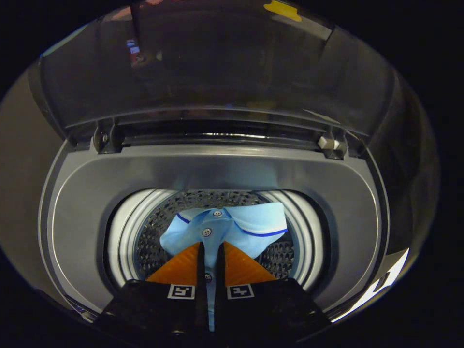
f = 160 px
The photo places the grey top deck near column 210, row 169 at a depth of 5.4 in.
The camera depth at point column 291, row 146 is 5.4 in.
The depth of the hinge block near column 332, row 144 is 5.3 in.
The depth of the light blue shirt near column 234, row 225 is 6.2 in.
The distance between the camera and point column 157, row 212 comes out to 6.4 in.
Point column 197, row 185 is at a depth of 6.5 in.
